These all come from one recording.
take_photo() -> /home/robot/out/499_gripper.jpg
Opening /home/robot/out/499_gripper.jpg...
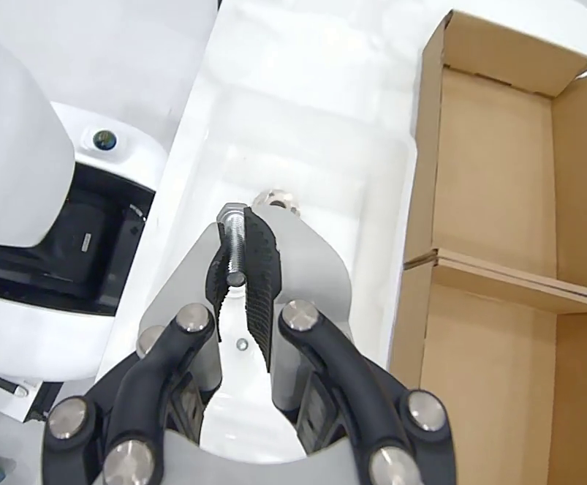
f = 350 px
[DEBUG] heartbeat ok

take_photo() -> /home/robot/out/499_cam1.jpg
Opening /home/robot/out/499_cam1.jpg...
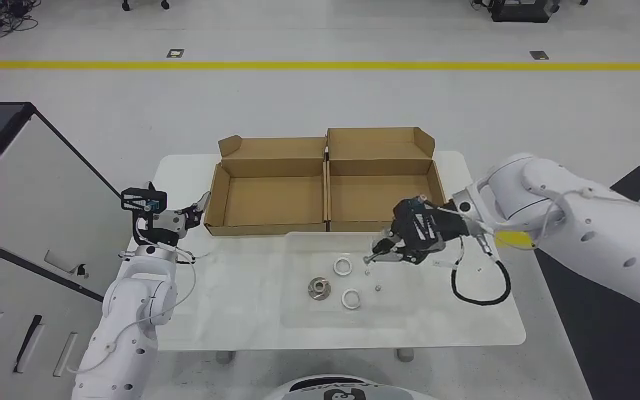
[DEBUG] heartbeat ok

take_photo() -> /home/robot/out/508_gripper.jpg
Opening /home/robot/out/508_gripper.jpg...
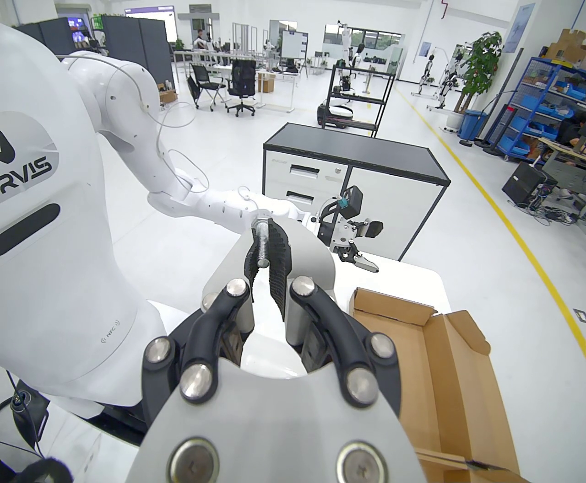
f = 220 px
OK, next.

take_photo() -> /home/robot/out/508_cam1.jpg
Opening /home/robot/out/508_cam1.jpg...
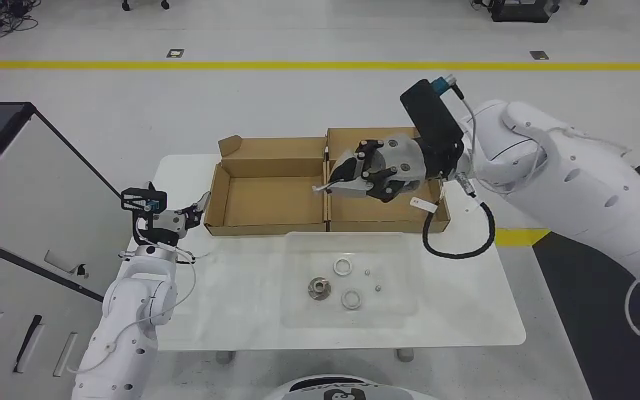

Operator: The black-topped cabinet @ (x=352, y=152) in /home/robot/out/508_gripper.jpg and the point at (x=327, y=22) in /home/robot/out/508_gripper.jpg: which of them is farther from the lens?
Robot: point at (x=327, y=22) in /home/robot/out/508_gripper.jpg
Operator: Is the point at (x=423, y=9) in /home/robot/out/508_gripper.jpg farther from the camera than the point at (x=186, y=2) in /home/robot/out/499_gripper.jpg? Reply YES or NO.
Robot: YES
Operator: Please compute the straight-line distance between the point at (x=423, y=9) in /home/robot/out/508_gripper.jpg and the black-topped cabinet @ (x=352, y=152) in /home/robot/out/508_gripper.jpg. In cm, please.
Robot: 625.6
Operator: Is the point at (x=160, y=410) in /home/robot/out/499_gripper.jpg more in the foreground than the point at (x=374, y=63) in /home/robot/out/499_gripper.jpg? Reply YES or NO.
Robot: YES
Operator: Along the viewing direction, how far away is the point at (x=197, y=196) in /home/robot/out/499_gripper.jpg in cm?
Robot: 39.0
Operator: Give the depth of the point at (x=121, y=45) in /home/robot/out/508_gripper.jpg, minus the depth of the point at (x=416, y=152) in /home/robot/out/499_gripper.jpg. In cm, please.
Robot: 300.6
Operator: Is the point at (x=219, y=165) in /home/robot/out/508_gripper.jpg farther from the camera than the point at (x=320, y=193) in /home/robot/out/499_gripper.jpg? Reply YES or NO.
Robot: YES
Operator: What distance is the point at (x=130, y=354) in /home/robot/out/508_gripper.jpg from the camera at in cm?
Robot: 38.3
